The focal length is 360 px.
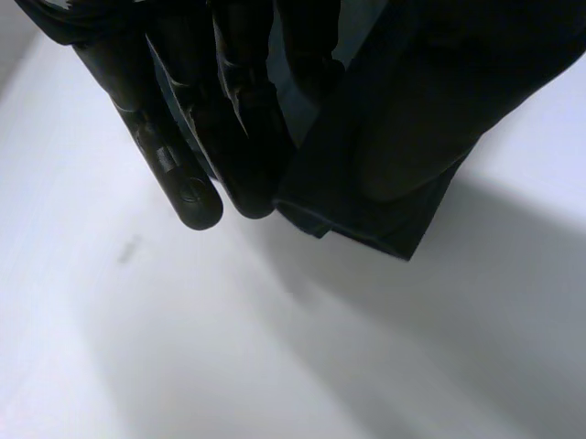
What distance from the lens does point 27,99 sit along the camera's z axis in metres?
0.544

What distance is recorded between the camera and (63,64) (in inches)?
20.67

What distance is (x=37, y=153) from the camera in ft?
1.585

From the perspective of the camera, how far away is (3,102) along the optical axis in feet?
1.889

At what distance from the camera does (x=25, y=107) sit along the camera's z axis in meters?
0.540

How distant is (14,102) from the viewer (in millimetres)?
560

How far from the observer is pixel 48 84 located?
1.725ft
